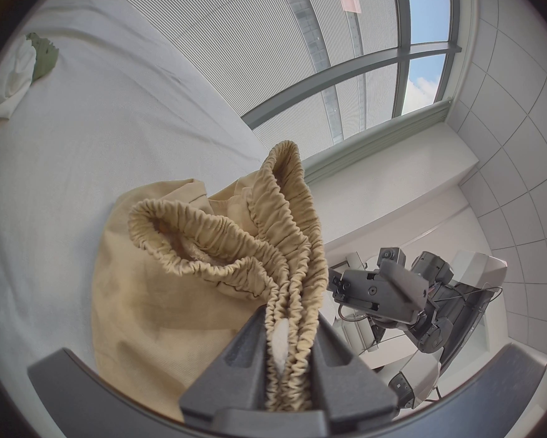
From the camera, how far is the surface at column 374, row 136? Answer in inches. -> 58.3 in
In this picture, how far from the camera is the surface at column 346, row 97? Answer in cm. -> 115.2 cm
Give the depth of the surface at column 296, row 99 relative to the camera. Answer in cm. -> 106.7 cm
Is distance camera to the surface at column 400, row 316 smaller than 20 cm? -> yes
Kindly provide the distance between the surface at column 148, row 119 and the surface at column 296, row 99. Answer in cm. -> 116.7 cm
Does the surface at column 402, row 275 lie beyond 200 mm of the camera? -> no
